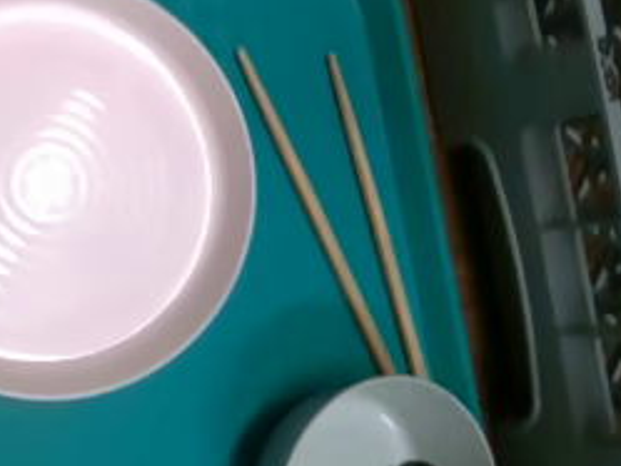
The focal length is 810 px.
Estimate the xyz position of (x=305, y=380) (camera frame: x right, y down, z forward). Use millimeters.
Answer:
(-4, 73, 414)

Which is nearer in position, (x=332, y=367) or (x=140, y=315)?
(x=140, y=315)

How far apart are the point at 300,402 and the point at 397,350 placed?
0.209ft

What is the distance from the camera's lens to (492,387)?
47.9 centimetres

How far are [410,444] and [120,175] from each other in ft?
0.657

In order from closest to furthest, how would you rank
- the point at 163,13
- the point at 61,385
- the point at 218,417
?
the point at 61,385 → the point at 163,13 → the point at 218,417

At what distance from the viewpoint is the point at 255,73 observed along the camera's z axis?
40.8 centimetres

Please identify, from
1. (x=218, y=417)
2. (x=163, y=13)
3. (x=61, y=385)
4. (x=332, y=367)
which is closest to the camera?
(x=61, y=385)

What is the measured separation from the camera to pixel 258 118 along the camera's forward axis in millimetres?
410

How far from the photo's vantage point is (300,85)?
0.424m

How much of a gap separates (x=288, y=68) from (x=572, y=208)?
153 mm

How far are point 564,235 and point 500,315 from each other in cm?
7.4

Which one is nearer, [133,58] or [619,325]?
[133,58]

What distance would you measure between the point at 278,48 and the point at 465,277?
0.166 metres

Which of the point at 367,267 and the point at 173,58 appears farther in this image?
the point at 367,267

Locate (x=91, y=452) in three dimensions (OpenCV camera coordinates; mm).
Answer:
(-99, 99, 357)

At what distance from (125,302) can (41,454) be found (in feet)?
0.252

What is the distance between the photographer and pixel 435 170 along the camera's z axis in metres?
0.469

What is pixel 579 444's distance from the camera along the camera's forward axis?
1.423 ft

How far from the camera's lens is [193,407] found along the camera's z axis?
15.09 inches

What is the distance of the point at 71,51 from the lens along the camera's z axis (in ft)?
1.150

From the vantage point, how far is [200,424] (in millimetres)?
384

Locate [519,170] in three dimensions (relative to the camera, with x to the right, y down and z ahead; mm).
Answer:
(102, -32, 433)
